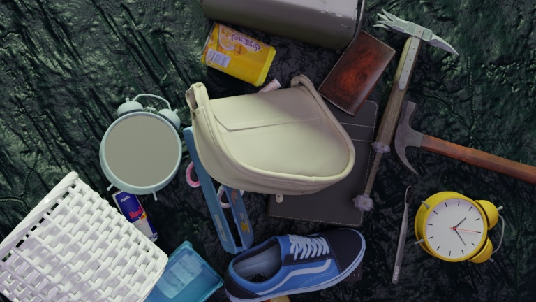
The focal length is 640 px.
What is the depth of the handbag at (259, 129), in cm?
95.5
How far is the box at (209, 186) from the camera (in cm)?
98.2
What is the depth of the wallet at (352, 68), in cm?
100.2
